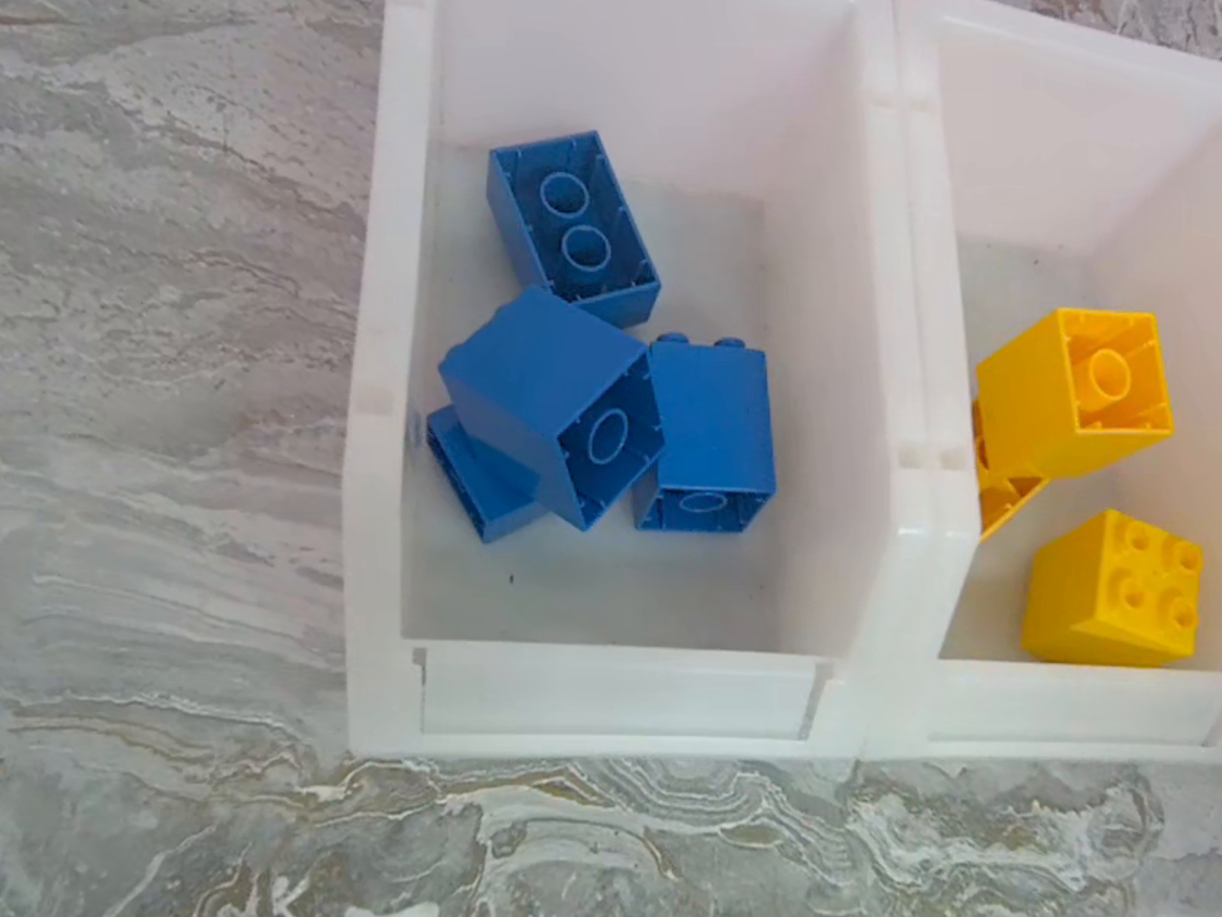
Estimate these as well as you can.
In the wrist camera image, does the blue lego located at (x=552, y=390) need to be moved right or left to be at the yellow brick located at (x=1115, y=582)?
=> right
is the yellow brick located at (x=1115, y=582) left or right of the blue brick located at (x=493, y=488) in this picture?
=> right
